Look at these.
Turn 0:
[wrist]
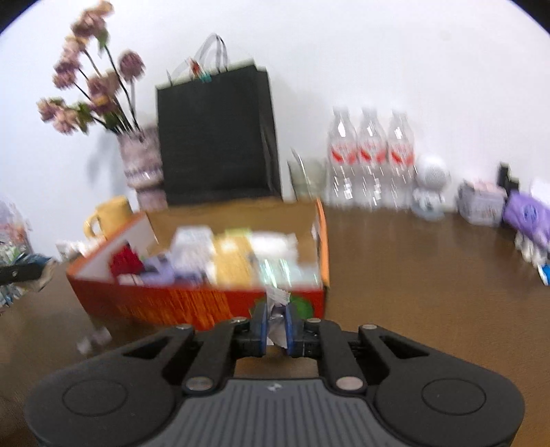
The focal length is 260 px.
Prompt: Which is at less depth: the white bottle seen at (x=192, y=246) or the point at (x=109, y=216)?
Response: white bottle seen at (x=192, y=246)

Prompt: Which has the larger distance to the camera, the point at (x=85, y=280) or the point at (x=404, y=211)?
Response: point at (x=404, y=211)

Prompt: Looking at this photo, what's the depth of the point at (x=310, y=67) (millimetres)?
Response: 453

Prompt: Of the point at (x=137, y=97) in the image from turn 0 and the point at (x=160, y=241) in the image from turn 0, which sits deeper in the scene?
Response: point at (x=137, y=97) in the image from turn 0

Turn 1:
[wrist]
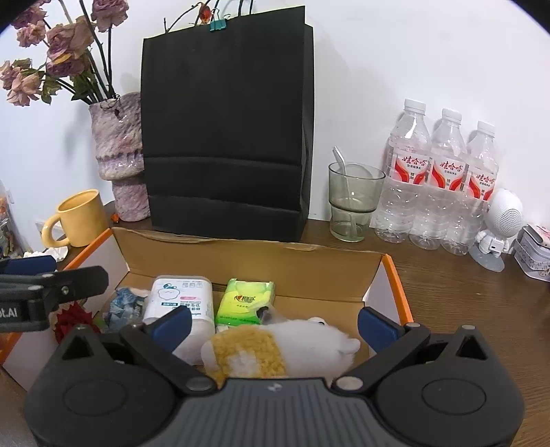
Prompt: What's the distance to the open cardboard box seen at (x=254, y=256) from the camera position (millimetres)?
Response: 263

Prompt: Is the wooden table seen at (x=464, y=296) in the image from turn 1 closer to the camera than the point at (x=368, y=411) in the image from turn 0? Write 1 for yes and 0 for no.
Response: 0

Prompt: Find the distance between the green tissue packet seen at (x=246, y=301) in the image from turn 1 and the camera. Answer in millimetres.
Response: 252

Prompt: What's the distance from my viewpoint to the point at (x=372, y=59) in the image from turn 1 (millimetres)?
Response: 283

